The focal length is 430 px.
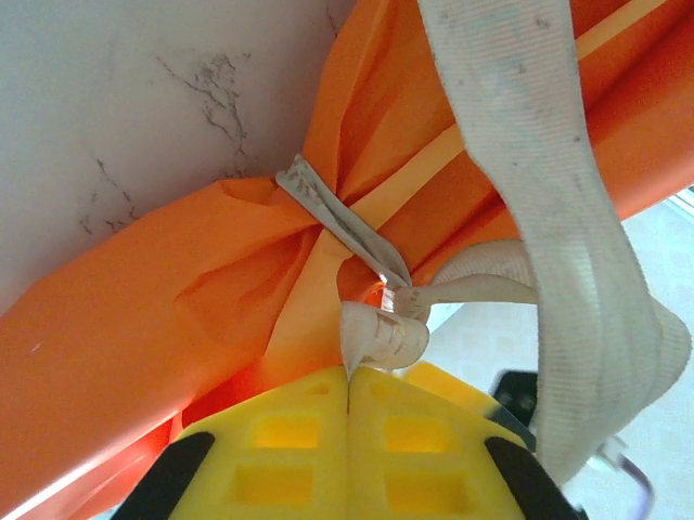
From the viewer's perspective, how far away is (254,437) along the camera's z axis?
0.227ft

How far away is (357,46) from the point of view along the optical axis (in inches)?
3.52

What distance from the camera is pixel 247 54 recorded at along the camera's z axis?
105 millimetres

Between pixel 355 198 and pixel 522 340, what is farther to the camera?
pixel 522 340

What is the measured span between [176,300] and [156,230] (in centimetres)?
2.1

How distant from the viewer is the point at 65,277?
0.098 m

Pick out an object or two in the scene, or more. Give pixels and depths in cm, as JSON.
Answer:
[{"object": "ribbon", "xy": [521, 163], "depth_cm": 7.4}]

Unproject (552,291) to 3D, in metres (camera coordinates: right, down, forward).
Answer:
(0.036, 0.006, 0.074)

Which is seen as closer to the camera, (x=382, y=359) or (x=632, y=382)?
(x=632, y=382)

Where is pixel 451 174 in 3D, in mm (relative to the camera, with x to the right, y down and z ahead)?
(25, -19, 99)

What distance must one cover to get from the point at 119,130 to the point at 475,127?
0.080m

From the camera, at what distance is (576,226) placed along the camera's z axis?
0.073 m

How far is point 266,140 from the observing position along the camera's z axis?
0.430 ft

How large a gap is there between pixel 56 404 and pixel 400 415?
0.236 feet

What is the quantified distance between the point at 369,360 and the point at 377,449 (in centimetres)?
3.2

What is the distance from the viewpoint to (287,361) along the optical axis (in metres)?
0.093

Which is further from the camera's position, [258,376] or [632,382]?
[258,376]

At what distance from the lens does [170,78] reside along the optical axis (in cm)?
9.7
